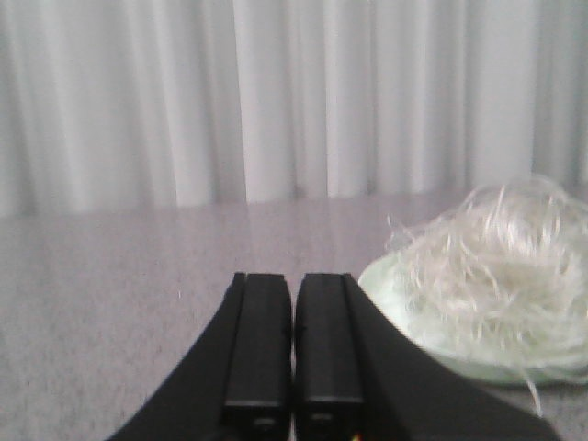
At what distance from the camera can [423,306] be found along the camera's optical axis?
28.6 centimetres

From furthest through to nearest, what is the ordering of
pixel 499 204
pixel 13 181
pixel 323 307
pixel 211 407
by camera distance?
pixel 13 181
pixel 499 204
pixel 323 307
pixel 211 407

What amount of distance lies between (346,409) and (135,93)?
73.3 centimetres

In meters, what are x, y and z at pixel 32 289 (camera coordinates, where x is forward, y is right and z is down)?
(0.453, -0.262, 0.090)

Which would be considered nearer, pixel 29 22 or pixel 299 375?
pixel 299 375

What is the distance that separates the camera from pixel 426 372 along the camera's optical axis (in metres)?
0.073

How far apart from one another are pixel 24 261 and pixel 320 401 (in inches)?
22.20

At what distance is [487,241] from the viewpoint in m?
0.288

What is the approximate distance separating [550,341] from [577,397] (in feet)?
0.158

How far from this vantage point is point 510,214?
0.953ft

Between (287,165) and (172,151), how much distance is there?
184mm

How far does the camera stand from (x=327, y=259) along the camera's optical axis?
0.473m

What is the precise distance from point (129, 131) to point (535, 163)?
0.657 meters

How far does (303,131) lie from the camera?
2.423 ft

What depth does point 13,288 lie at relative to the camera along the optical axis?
46.2 centimetres

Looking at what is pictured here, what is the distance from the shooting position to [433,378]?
72 millimetres

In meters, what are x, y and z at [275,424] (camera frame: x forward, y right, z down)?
(0.072, -0.003, 0.036)

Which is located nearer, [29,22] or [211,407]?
[211,407]

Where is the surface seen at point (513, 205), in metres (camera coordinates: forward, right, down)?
(0.298, 0.143, 0.003)

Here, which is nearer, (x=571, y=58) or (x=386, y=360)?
(x=386, y=360)

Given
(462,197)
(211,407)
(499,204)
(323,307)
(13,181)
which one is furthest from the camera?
(13,181)

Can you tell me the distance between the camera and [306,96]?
0.720 metres

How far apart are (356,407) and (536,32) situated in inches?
28.72
